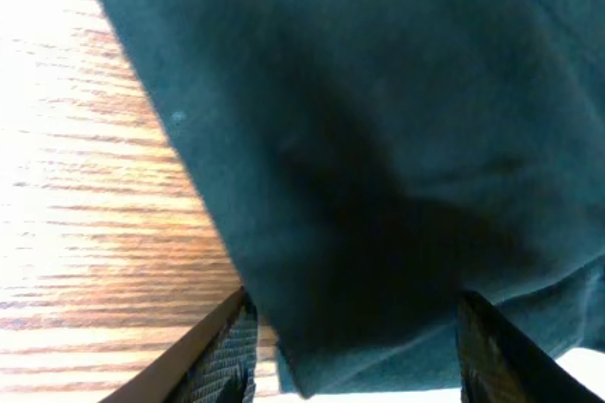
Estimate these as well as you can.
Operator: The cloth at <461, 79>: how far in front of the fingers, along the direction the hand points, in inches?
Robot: 0.9
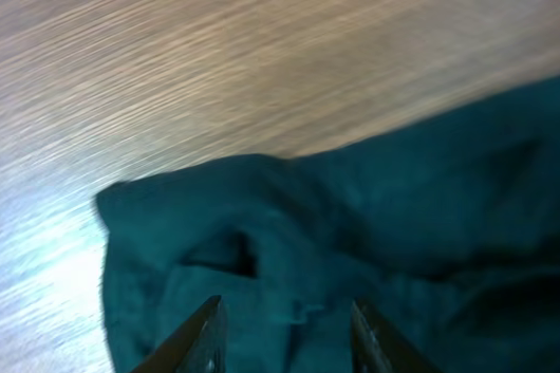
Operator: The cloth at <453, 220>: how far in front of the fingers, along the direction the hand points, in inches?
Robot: 3.7
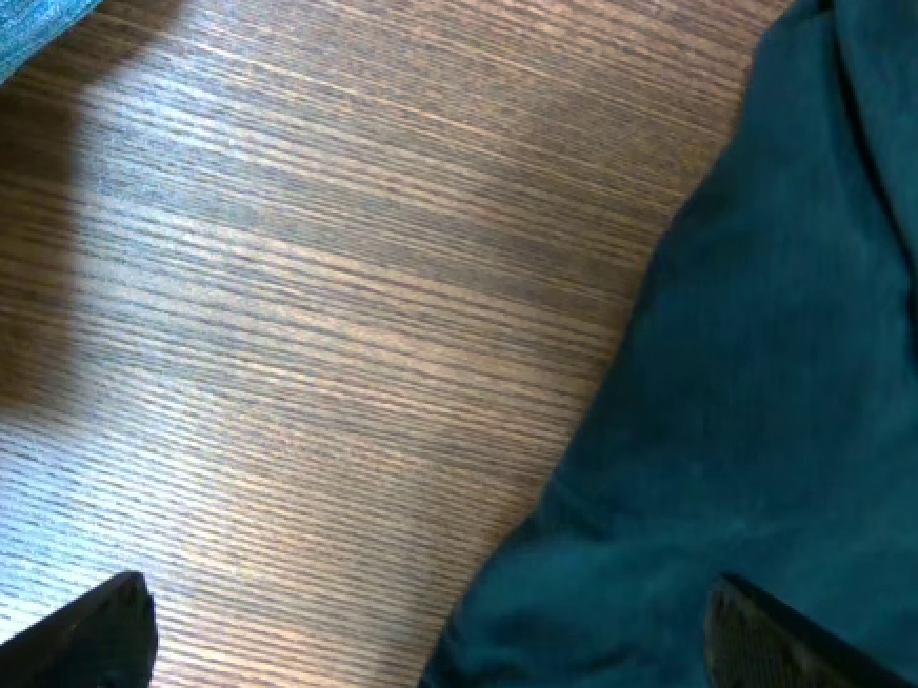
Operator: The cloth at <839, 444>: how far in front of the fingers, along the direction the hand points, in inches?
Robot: 2.9
